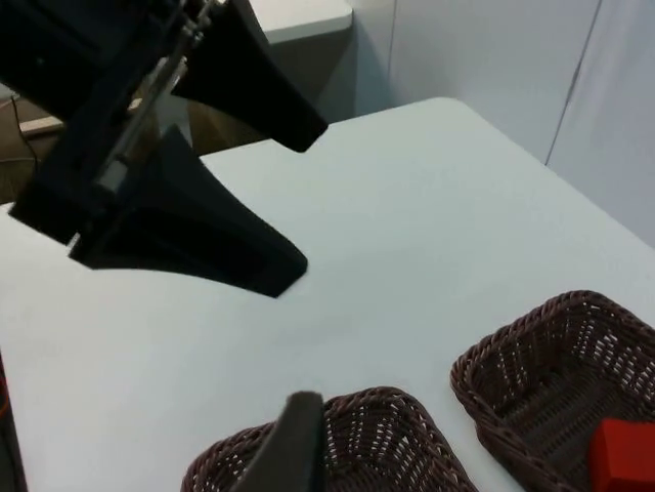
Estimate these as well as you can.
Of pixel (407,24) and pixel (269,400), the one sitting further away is pixel (407,24).
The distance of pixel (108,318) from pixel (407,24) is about 0.709 meters.
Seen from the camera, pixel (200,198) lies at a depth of 0.208 meters.
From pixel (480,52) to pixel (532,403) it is 0.551 meters.
